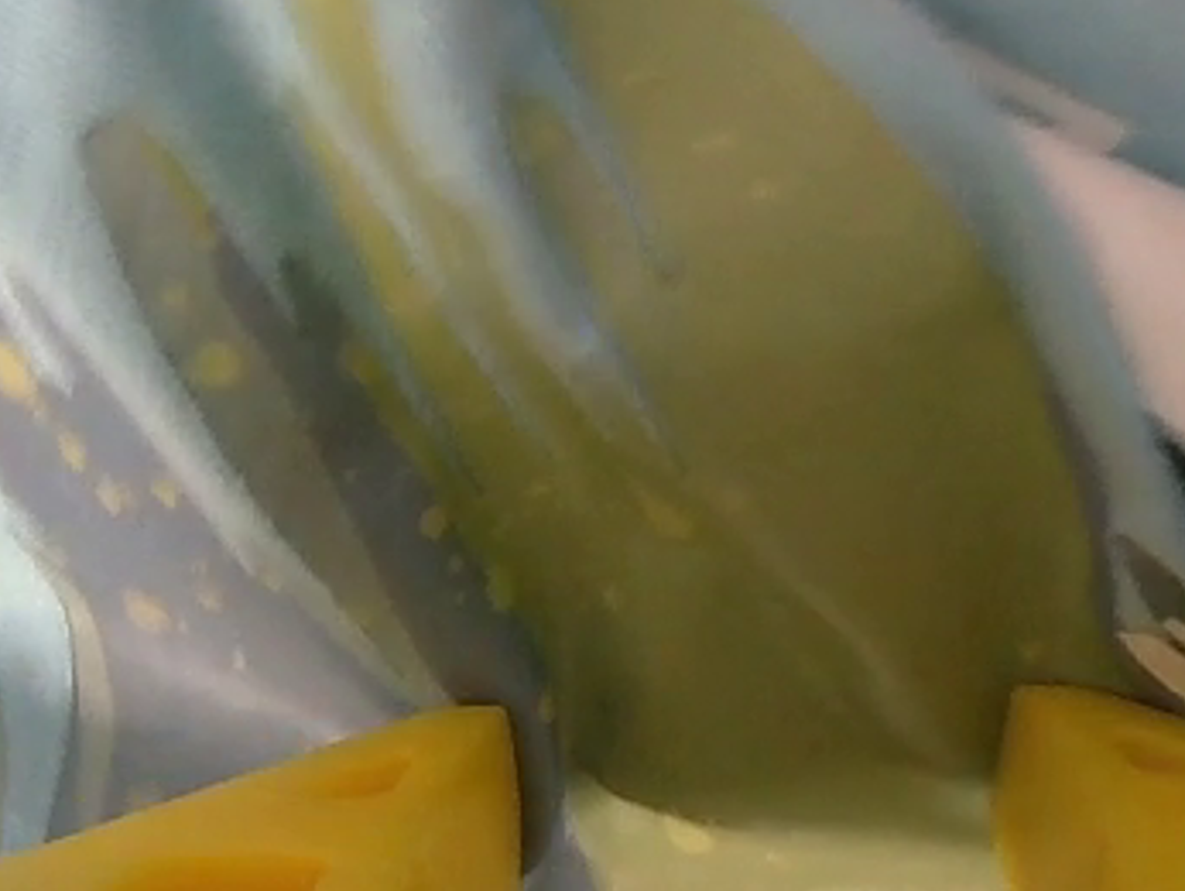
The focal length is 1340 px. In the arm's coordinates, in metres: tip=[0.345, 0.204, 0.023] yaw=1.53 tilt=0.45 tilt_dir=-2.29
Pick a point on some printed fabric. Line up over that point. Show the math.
Printed fabric: pixel (744, 361)
Going straight down, the gripper lands at: (772, 747)
Error right in the image ≈ 0.000 m
Error up in the image ≈ 0.029 m
Image right, in the arm's axes = (cos(yaw), sin(yaw)) = (cos(1.53), sin(1.53)) = (0.041, 0.999)
Image up, in the arm's axes = (-sin(yaw), cos(yaw)) = (-0.999, 0.041)
Move = error right × image right + error up × image up = 0.000 × (0.041, 0.999) + 0.029 × (-0.999, 0.041) = (-0.029, 0.001) m
Target = tip + move = (0.345, 0.204) + (-0.029, 0.001) = (0.316, 0.205) m
Length of the move = √((-0.029)² + 0.001²) = 0.029 m
Lined up before moving (within 0.02 m)? 0.029 ≥ 0.02, so no
